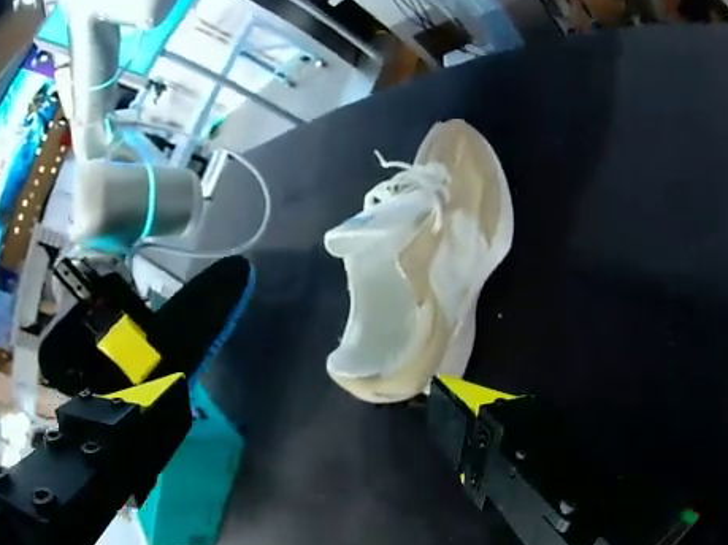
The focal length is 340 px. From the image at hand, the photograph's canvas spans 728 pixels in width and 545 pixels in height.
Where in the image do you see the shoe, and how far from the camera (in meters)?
(427, 281), 0.257 meters

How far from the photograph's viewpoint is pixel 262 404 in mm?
504

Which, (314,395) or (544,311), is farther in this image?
(314,395)

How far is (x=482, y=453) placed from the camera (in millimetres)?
73

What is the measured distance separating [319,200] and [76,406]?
0.531 m

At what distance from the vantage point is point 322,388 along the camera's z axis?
0.425 metres

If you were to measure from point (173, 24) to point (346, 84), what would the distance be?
1.246 metres

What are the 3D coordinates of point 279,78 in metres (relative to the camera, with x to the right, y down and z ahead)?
(-0.769, -1.913, 2.831)

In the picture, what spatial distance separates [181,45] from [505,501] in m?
4.578

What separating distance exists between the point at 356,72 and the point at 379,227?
2.183 meters

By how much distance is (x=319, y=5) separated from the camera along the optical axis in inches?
61.30

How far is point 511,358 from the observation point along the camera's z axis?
27.5 centimetres

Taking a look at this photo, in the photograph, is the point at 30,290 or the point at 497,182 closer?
the point at 497,182

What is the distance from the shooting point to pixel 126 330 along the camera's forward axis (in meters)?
0.152

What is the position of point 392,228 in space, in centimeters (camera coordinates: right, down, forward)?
(2.2, -3.3, 25.3)

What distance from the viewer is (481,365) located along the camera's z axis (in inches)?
11.54

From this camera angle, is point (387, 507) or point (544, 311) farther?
point (387, 507)

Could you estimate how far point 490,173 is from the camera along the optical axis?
0.300m
